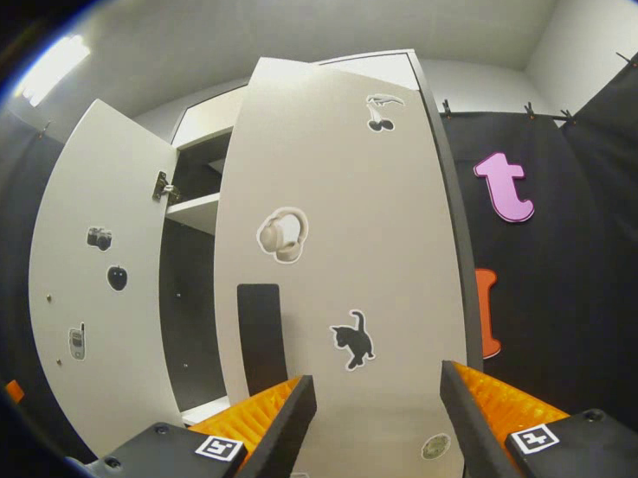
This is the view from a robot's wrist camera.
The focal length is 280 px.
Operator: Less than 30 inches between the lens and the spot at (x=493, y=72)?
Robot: no
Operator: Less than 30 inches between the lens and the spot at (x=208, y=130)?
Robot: yes
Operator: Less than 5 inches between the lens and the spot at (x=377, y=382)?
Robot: no
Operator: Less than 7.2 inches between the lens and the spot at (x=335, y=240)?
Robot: no
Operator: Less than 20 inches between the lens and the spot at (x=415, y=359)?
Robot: yes
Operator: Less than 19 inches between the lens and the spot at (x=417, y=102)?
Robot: yes
